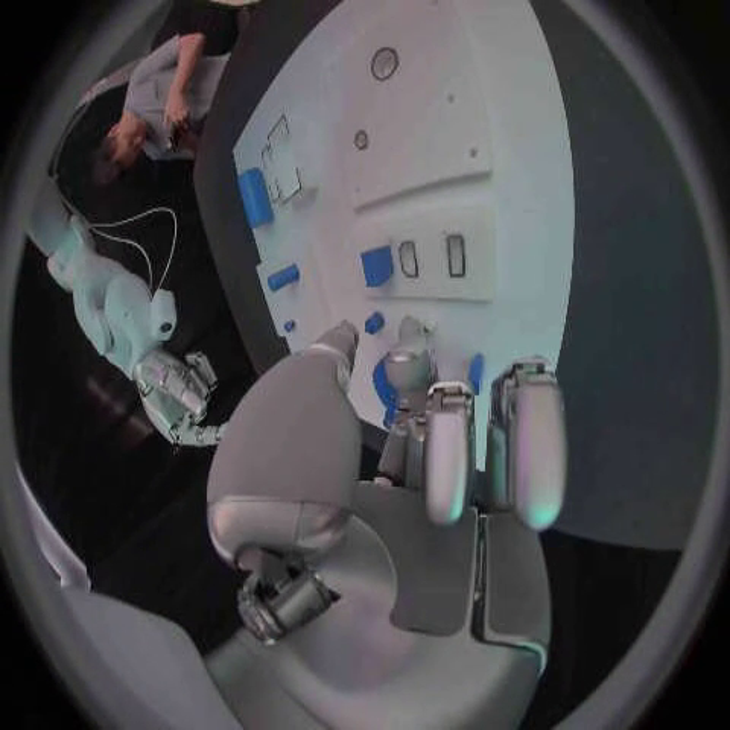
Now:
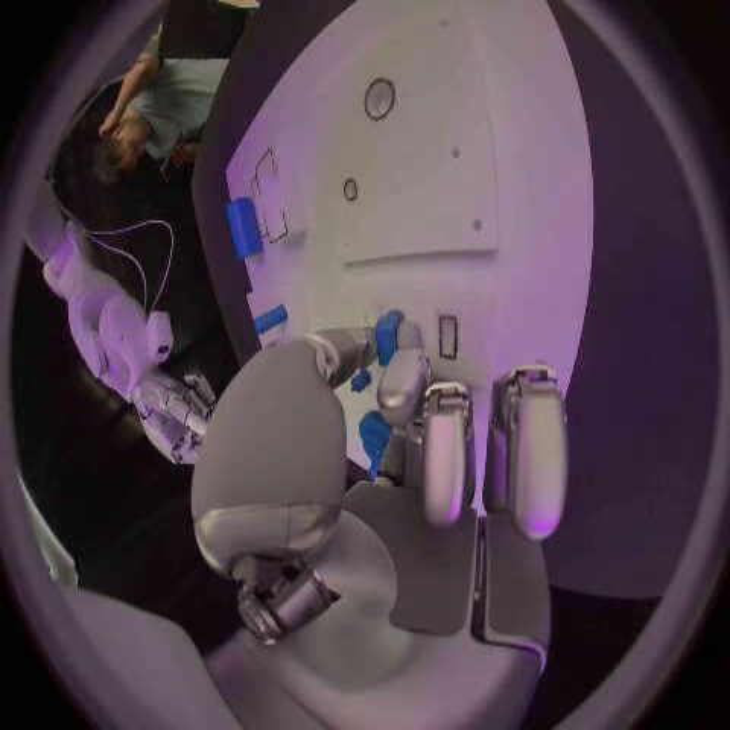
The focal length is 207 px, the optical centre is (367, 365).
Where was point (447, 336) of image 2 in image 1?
[455, 256]
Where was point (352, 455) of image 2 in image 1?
[363, 413]
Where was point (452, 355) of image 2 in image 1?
[461, 272]
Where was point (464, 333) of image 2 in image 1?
[470, 249]
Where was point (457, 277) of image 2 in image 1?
[459, 200]
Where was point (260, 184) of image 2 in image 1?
[273, 151]
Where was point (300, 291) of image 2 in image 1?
[312, 245]
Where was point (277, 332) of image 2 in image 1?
[288, 292]
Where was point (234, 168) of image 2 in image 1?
[244, 143]
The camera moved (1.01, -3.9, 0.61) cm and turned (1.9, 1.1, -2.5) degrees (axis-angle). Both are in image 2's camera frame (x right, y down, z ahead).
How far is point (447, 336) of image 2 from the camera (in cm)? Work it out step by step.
In image 1: (455, 256)
Lens distortion: too large to triangulate
Depth by eye: about 12.2 cm
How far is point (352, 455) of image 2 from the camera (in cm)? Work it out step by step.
In image 1: (363, 413)
Lens distortion: too large to triangulate
Depth by eye: about 27.8 cm
